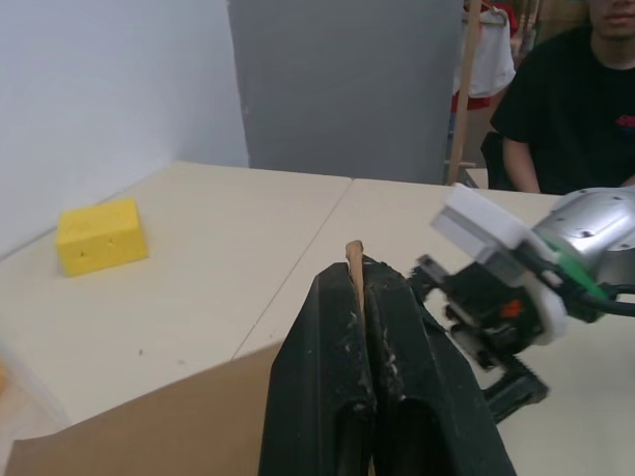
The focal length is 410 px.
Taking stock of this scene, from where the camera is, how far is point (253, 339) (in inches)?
16.67

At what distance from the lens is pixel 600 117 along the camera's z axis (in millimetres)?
884

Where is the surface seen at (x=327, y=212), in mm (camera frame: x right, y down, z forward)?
(17, -42, 663)

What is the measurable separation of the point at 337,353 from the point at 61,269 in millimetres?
605

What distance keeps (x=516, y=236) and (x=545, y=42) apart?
94.7 cm

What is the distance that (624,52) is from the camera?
33.40 inches

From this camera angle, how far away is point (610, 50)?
0.85m

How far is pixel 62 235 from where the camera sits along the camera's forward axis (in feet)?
1.80

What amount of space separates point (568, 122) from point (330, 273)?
1025 millimetres

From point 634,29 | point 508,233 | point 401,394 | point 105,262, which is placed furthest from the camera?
point 634,29

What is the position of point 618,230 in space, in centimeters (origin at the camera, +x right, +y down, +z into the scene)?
(16.2, -0.4, 21.7)

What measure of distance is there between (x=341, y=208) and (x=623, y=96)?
69.5 centimetres

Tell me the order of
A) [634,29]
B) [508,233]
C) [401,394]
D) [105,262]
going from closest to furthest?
1. [401,394]
2. [508,233]
3. [105,262]
4. [634,29]

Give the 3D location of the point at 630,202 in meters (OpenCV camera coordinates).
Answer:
(0.177, -0.020, 0.229)

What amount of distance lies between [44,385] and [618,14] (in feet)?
3.72

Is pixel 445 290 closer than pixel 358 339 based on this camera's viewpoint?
No

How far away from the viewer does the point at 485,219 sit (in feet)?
0.65

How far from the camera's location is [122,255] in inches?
22.01

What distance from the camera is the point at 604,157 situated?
89.7 cm

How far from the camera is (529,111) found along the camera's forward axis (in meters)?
0.93

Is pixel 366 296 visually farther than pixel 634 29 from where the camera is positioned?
No

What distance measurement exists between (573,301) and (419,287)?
0.08m
